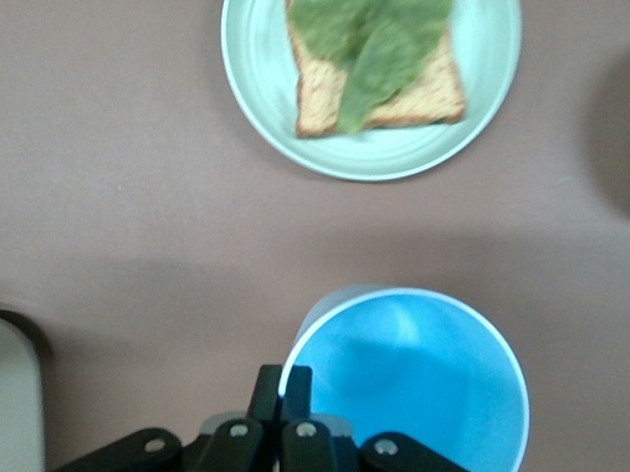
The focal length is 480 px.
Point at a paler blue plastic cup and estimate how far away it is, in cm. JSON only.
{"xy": [405, 360], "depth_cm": 21.5}
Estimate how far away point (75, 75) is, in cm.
34.4
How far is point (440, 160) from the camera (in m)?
0.322
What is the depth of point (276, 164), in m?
0.348
